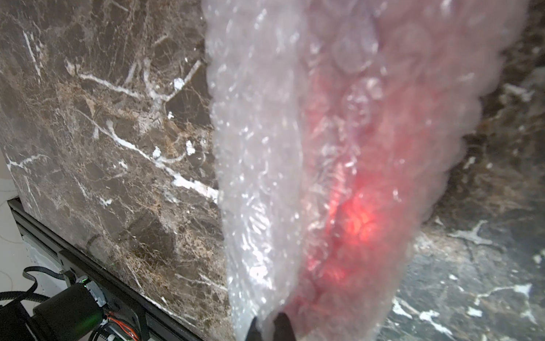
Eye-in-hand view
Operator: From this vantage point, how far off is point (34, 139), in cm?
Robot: 31.7 cm
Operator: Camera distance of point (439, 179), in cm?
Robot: 10.3 cm
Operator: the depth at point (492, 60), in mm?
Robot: 87 mm
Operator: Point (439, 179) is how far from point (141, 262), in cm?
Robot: 28.3 cm
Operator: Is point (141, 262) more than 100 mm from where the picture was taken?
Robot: Yes
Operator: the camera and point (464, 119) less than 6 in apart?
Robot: Yes
